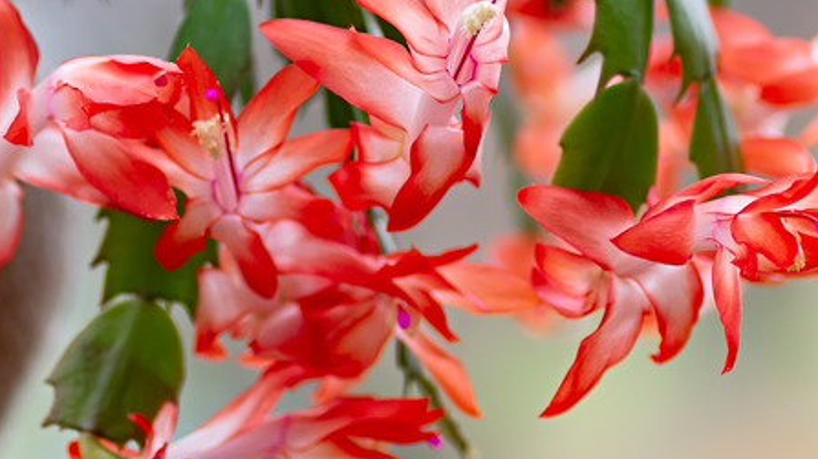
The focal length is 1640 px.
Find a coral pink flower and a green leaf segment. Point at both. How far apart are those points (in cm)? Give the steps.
Coral pink flower: at (26, 152), depth: about 35.3 cm
Green leaf segment: at (118, 372), depth: about 35.3 cm
Gap in the image plane: about 5.1 cm
Depth gap = 35.3 - 35.3 = 0.0 cm
Total distance = sqrt(gap in the image plane^2 + depth gap^2) = sqrt(5.1^2 + 0.0^2) = 5.1 cm
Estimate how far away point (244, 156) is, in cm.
34.4
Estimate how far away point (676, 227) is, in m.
0.32
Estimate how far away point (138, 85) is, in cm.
32.1
